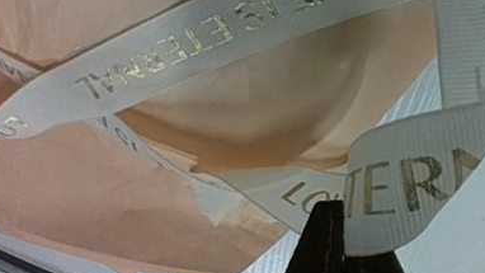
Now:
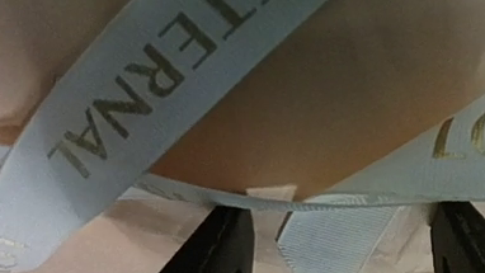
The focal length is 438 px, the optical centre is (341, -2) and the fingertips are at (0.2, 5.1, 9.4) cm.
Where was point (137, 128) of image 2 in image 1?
[133, 83]
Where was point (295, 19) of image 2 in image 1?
[233, 57]
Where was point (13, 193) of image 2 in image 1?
[35, 95]
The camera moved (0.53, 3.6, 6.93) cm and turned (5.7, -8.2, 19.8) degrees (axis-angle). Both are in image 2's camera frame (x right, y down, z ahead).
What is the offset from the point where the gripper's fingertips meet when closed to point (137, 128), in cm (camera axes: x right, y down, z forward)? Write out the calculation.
In image 1: (133, 83)
Lens distortion: large, but it has little effect on this depth
Corrected for the turn = (133, 83) rotated by (-5.7, 8.2, -19.8) degrees = (246, 177)
Disparity in x = 246 - 137 = 109 px
Pixels from centre = 246 - 341 = -95 px
Depth = (focal length * move right - pixels from centre * move ahead) / disparity = (438 * 0.53 - (-95) * 6.93) / 109 = (232.14 - (-658.35)) / 109 = 890.49 / 109 = 8.2 cm
Right of the camera ≈ -4.2 cm
Down from the camera ≈ 2.7 cm
From the fingertips = (right, down, depth) - fingertips = (-4.2, 2.7, 8.2) - (0.2, 5.1, 9.4) = (-4.4, -2.4, -1.2) cm
Between the fingers? no
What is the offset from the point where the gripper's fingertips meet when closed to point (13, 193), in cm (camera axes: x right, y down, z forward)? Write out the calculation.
In image 1: (35, 95)
Lens distortion: too large to triangulate
Estimated depth ≈ 8.1 cm
Right of the camera ≈ -8.2 cm
Down from the camera ≈ 4.9 cm
From the fingertips = (right, down, depth) - fingertips = (-8.2, 4.9, 8.1) - (0.2, 5.1, 9.4) = (-8.4, -0.2, -1.3) cm
Between the fingers? no
